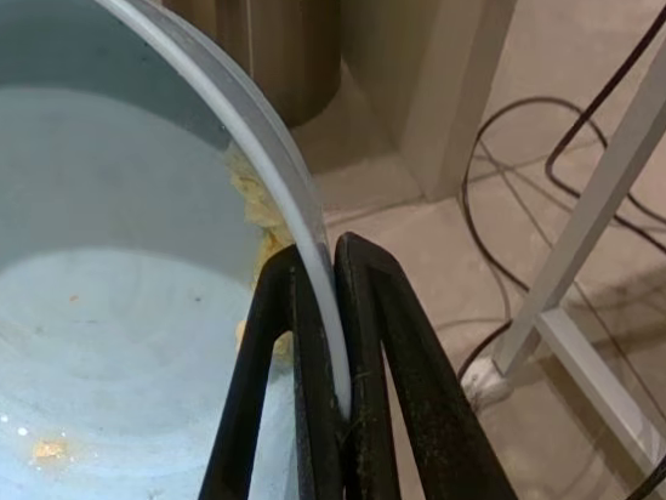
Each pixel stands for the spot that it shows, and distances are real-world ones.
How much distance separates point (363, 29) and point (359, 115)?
10.8 centimetres

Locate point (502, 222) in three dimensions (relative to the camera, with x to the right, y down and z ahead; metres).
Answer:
(0.194, -0.031, 0.931)

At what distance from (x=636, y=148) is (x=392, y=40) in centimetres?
44.5

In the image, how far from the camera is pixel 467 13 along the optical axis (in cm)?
74.6

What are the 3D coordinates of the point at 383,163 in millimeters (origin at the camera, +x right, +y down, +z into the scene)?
(59, -105, 973)

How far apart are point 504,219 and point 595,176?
383 mm

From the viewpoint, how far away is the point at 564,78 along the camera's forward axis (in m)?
1.076

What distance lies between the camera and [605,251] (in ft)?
3.011

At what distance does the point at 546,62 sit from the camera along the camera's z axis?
42.96 inches

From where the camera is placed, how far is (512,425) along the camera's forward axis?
2.596 feet

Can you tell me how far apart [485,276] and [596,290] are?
12.1 centimetres

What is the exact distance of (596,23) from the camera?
3.748 feet

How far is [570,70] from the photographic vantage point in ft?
3.553

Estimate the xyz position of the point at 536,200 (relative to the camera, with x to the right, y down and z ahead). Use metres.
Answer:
(0.238, -0.057, 0.952)

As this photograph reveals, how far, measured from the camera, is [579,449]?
778 mm

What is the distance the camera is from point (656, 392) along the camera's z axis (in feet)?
2.699
